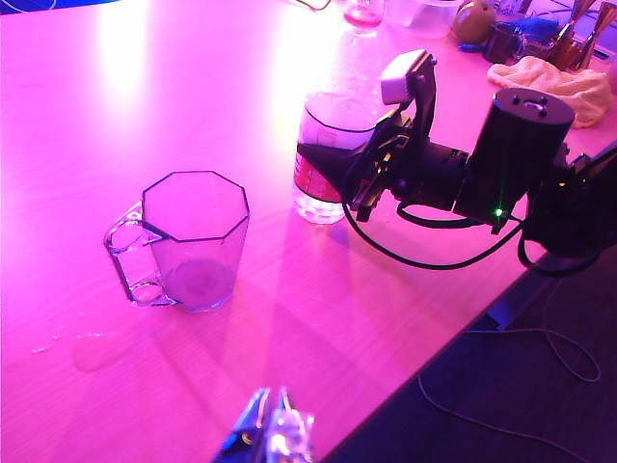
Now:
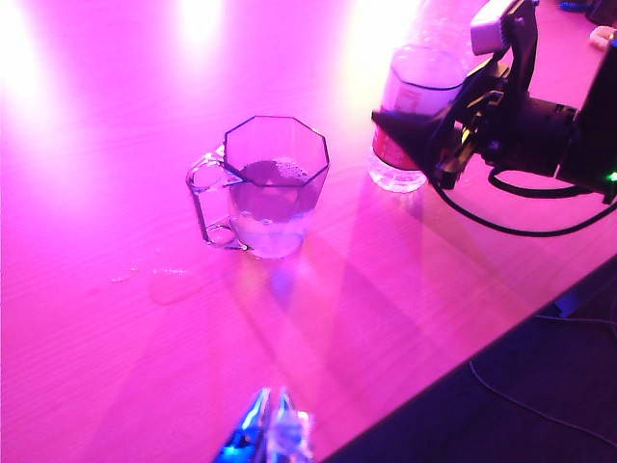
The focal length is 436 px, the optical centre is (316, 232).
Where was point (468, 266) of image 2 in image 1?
[394, 296]
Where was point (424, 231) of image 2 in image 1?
[351, 266]
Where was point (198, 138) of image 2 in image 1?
[120, 194]
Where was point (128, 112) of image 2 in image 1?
[45, 173]
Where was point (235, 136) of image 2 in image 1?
[153, 193]
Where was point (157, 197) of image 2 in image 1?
[79, 259]
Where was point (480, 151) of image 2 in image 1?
[390, 188]
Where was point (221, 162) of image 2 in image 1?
[139, 221]
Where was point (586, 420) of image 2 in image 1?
[533, 427]
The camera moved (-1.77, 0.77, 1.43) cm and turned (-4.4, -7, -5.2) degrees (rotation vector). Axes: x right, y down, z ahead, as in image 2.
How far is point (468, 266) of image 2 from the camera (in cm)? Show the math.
Match in image 1: (394, 296)
Lens distortion: small
Without the rotation = (394, 296) rotated by (4.4, 7, 5.2) degrees = (445, 273)
Disparity in x = 445 − 468 = -23 px
Pixels from centre = 445 − 316 = 129 px
Depth = (focal length × move right − pixels from centre × move ahead) ÷ disparity = (436 × (-1.77) − 129 × 1.43) ÷ (-23) = (-771.72 − 184.47) ÷ (-23) = -956.19 ÷ (-23) = 41.6 cm
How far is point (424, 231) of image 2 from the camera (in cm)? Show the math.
Match in image 1: (351, 266)
Lens distortion: small
Without the rotation = (351, 266) rotated by (4.4, 7, 5.2) degrees = (403, 238)
Disparity in x = 403 − 424 = -21 px
Pixels from centre = 403 − 316 = 87 px
Depth = (focal length × move right − pixels from centre × move ahead) ÷ disparity = (436 × (-1.77) − 87 × 1.43) ÷ (-21) = (-771.72 − 124.41) ÷ (-21) = -896.13 ÷ (-21) = 42.7 cm
